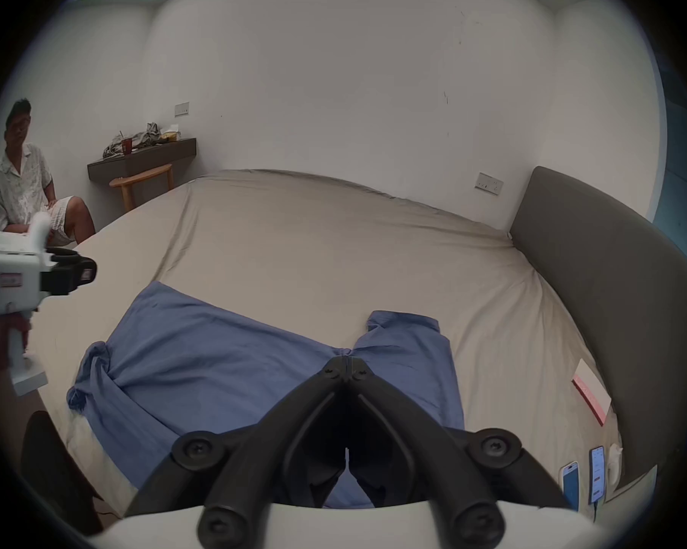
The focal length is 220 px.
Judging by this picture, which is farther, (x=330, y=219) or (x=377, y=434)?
(x=330, y=219)

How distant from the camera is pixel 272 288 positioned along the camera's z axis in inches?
18.06

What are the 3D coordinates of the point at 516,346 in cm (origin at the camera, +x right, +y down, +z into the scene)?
(42.9, 18.3, 40.7)

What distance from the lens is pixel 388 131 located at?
3.269ft

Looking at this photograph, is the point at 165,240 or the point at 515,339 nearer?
the point at 515,339

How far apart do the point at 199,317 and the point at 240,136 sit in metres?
1.31

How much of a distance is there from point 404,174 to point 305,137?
0.62 metres

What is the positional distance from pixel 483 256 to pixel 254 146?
143.1 centimetres

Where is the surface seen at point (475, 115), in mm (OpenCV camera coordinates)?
(727, -869, 821)

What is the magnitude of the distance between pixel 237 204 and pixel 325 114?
0.72m

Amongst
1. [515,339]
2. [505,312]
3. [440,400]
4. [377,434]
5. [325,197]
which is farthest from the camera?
[325,197]

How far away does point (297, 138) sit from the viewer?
3.611ft

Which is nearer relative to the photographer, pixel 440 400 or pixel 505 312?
pixel 440 400

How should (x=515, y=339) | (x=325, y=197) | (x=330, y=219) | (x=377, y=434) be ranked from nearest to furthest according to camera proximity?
1. (x=377, y=434)
2. (x=515, y=339)
3. (x=330, y=219)
4. (x=325, y=197)

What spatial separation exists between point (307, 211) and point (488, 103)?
46.14 inches

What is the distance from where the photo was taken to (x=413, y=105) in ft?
2.88

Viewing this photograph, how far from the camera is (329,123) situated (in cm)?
102.0

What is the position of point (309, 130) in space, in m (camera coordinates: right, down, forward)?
(-0.201, -0.833, 1.062)

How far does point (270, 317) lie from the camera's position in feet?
1.29

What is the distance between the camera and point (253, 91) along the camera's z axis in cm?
93.3

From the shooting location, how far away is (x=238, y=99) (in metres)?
0.97

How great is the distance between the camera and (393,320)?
439 millimetres

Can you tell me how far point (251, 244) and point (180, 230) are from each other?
0.949 feet
